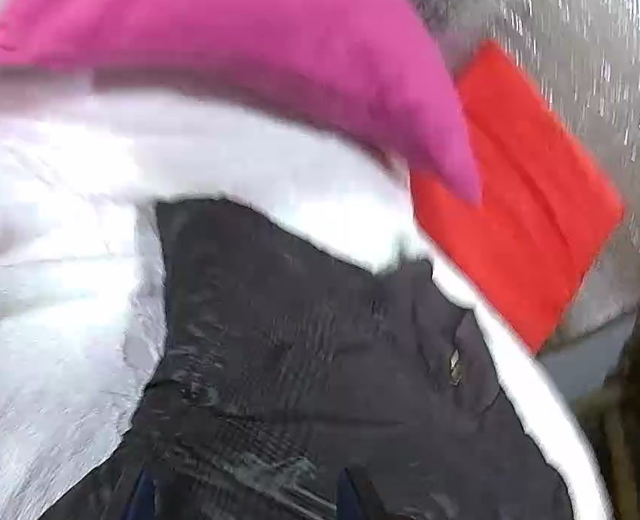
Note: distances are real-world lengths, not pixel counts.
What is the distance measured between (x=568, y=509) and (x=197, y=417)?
454 mm

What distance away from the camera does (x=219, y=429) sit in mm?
184

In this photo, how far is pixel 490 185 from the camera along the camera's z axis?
677 mm

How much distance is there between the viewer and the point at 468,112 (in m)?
0.696

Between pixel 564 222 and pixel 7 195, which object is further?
pixel 564 222

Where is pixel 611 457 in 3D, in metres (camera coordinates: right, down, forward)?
(0.763, 0.435, 0.920)

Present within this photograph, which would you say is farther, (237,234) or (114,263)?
(237,234)

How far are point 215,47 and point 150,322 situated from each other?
155 mm

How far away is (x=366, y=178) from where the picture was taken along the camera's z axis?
16.39 inches

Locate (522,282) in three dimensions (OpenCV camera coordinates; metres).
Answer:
(0.330, 0.021, 0.698)

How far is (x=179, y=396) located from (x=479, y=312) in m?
0.453

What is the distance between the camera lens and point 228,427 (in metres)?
0.188

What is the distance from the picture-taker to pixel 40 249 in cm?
21.0

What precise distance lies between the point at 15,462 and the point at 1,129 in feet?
0.756

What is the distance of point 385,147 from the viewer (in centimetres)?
38.0

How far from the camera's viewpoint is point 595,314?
36.39 inches

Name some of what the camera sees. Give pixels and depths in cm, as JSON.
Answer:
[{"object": "red pillow", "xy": [526, 198], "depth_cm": 70.1}, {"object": "dark shiny jacket", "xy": [317, 355], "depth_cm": 27.1}]

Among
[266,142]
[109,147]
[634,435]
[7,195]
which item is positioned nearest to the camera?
[7,195]
